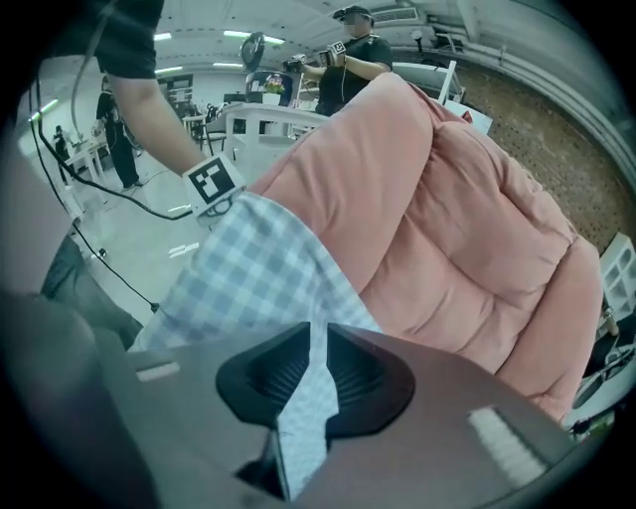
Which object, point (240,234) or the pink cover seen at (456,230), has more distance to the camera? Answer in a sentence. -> The farther one is the pink cover seen at (456,230).
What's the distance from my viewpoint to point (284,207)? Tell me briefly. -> Looks like 124mm.
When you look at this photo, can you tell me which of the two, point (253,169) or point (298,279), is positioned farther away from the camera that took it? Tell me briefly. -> Point (253,169), I'd say.
